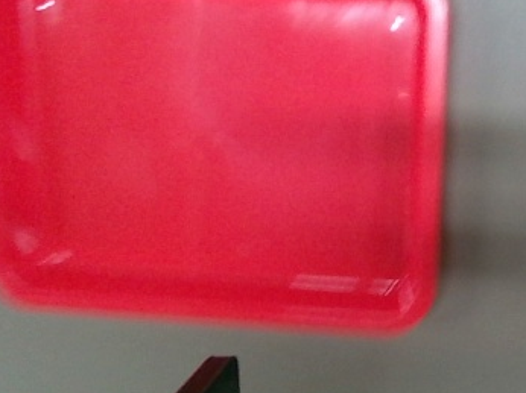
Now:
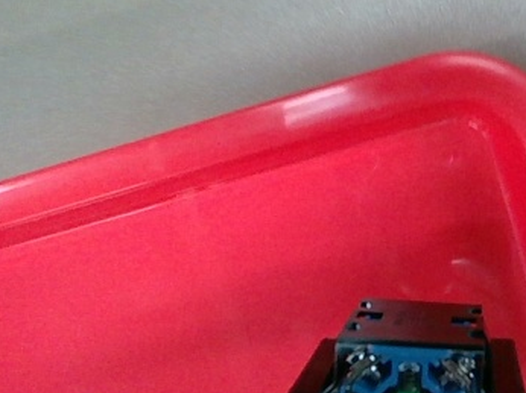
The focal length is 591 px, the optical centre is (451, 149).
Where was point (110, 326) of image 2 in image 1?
[201, 43]
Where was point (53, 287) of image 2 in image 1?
[182, 13]
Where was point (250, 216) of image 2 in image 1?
[291, 10]
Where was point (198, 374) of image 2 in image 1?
[235, 83]
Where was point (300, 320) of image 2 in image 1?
[296, 73]
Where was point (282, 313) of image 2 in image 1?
[288, 66]
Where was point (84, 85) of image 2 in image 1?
out of view
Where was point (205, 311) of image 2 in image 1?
[251, 52]
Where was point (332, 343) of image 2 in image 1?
on the gripper
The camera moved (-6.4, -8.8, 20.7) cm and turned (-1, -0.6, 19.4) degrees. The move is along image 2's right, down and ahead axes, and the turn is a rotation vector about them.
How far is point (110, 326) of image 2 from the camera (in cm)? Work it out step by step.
Same point in image 1: (201, 43)
Lens distortion: small
Corrected for the turn = (201, 43) rotated by (1, 0.6, -19.4) degrees = (185, 121)
Disparity in y = 121 - 326 = -205 px
Pixels from centre = 121 - 149 = -28 px
Depth = (focal length * move down - pixels from centre * move ahead) / disparity = (591 * (-8.8) - (-28) * 20.7) / (-205) = (-5200.8 - (-579.6)) / (-205) = -4621.2 / (-205) = 22.5 cm
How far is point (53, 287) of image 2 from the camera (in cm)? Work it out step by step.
Same point in image 1: (182, 13)
Lens distortion: small
Corrected for the turn = (182, 13) rotated by (1, 0.6, -19.4) degrees = (157, 99)
Disparity in y = 99 - 287 = -188 px
Pixels from centre = 99 - 149 = -50 px
Depth = (focal length * move down - pixels from centre * move ahead) / disparity = (591 * (-8.8) - (-50) * 20.7) / (-188) = (-5200.8 - (-1035)) / (-188) = -4165.8 / (-188) = 22.2 cm
